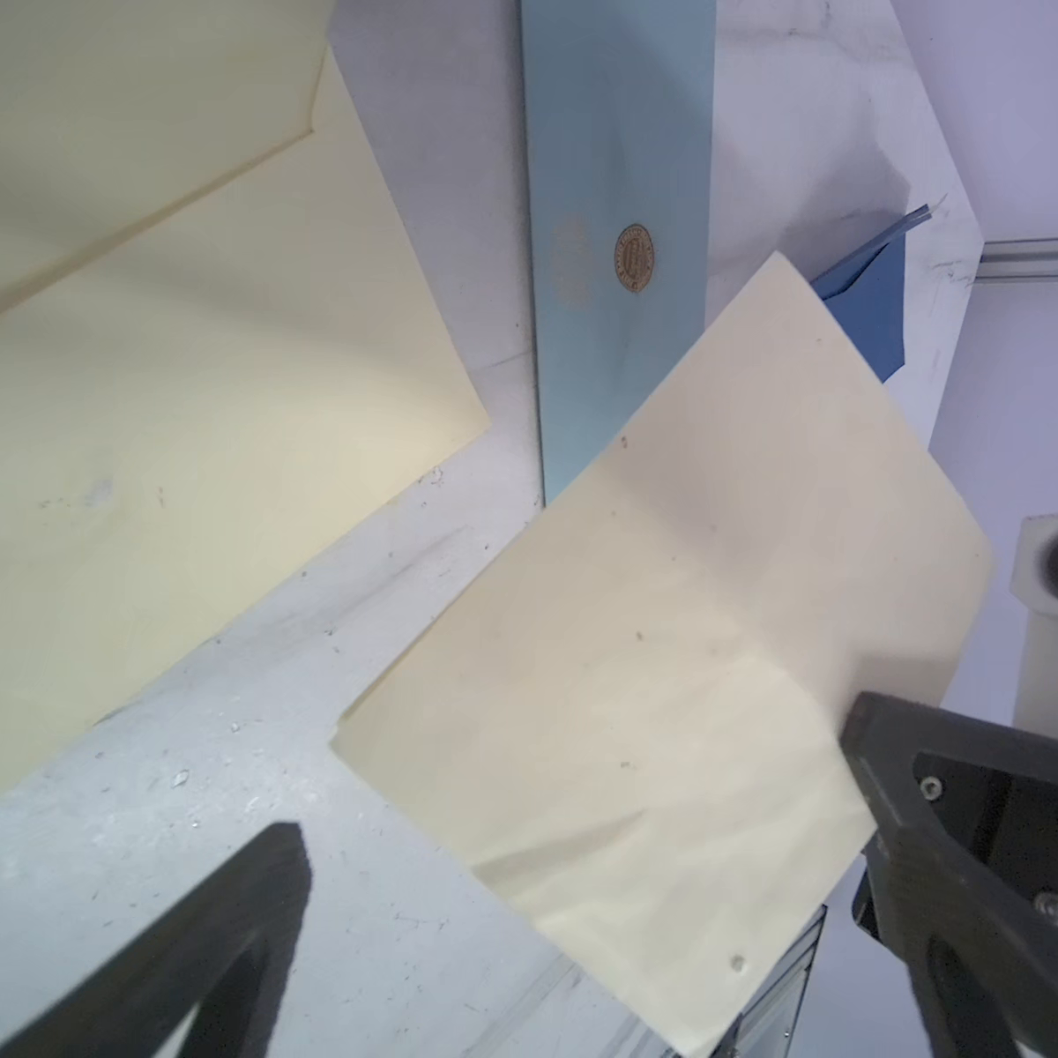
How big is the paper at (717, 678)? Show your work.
Real span ~ 14.2 cm
Opposite edges: (509, 902), (927, 453)
Apparent span = sqrt((927 - 509)**2 + (902 - 453)**2) = 613 px
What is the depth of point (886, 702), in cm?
13.8
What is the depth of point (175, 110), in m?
0.14
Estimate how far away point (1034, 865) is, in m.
0.15
